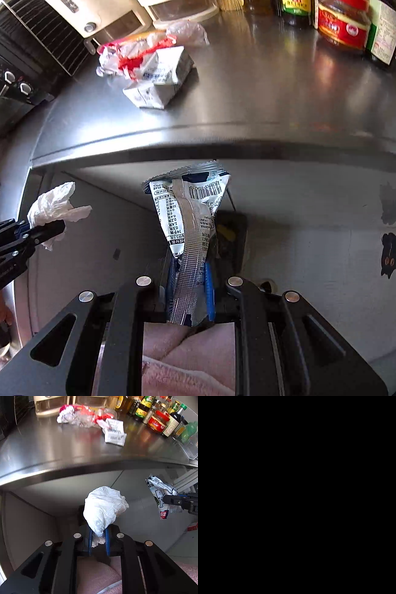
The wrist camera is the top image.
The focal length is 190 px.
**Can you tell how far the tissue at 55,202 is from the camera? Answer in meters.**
approx. 0.146 meters

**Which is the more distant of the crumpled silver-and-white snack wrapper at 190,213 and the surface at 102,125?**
the surface at 102,125

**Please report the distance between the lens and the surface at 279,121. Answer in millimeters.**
approx. 148 millimeters

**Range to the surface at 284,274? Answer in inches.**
approx. 31.3 inches

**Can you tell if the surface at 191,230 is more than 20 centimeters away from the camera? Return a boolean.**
false

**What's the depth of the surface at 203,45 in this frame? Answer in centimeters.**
approx. 21.3 centimeters

